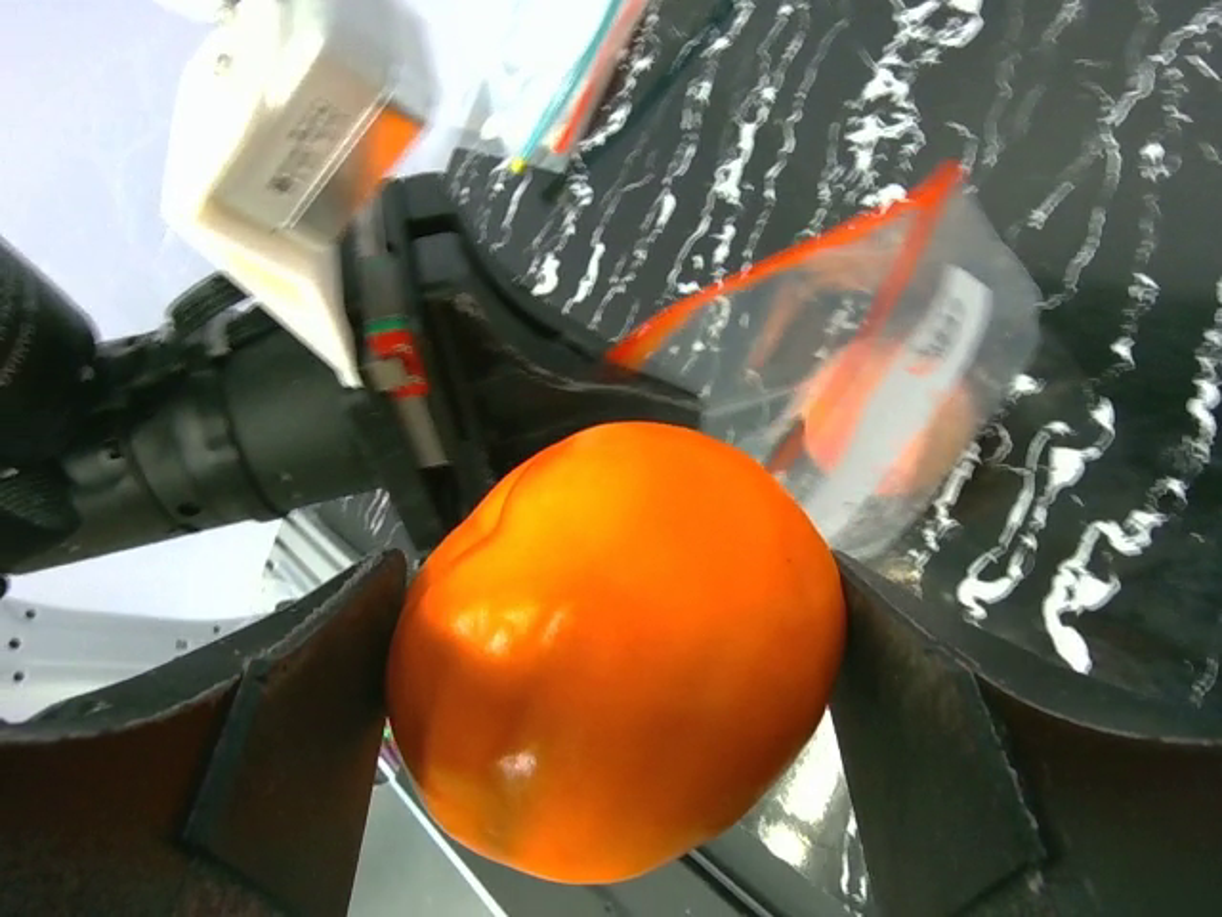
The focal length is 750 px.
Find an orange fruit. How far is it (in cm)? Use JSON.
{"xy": [617, 648], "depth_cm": 10.0}
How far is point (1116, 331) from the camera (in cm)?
36.7
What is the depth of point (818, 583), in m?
0.115
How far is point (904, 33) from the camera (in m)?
0.483
